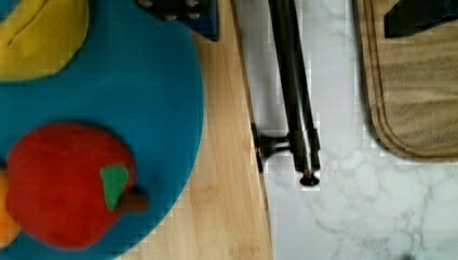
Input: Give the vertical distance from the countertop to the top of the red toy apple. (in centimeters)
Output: Its top is 20.3 cm up.
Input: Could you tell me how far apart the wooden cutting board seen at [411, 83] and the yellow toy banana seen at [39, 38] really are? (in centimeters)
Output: It's about 32.4 cm.
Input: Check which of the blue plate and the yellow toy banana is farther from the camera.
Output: The blue plate, I'd say.
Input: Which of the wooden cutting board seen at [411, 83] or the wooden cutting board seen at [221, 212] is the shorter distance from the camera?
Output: The wooden cutting board seen at [221, 212] is nearer.
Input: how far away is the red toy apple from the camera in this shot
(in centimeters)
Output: 17.6 cm.
